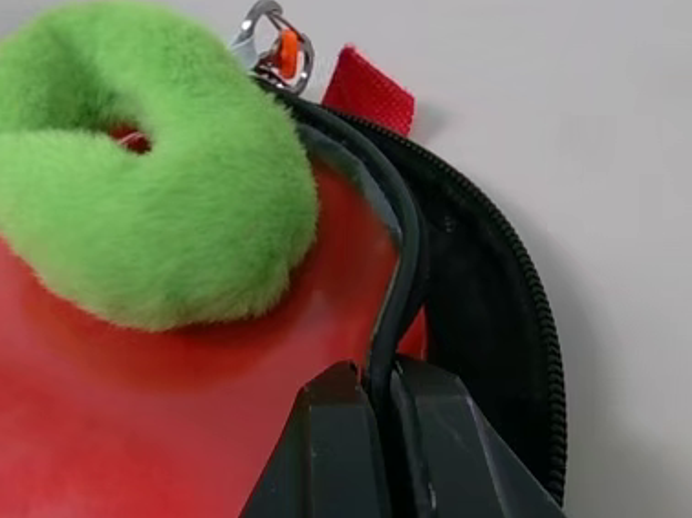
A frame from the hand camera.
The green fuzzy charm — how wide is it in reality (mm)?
47
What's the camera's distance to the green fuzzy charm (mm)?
115
